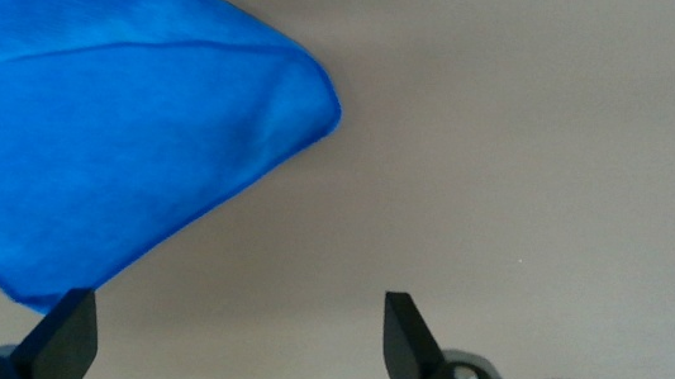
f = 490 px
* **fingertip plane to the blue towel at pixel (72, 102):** 16.5 centimeters
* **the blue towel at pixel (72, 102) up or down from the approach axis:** up
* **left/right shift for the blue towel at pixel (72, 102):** 12.1 centimeters left
